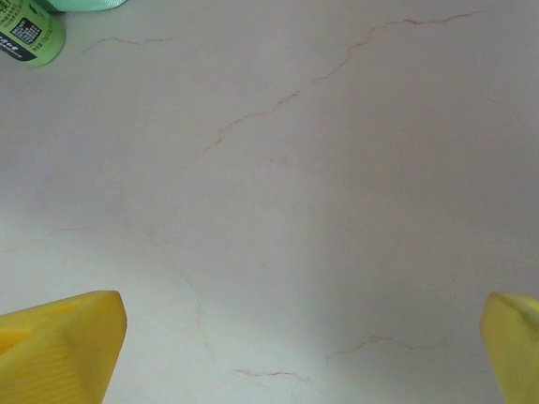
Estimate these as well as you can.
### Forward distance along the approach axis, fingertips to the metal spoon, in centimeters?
I can't spot any metal spoon.

